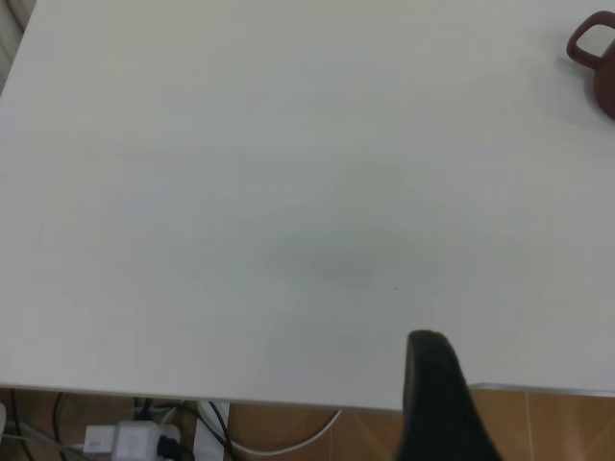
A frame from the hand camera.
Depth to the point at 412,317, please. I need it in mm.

I'd estimate 478 mm.

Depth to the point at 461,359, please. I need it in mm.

I'd estimate 464 mm.

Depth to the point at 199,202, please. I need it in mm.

I'd estimate 522 mm.

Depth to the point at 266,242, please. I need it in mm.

I'd estimate 506 mm.

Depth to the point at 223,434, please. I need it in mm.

I'd estimate 1230 mm.

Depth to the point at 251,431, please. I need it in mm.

I'd estimate 1253 mm.

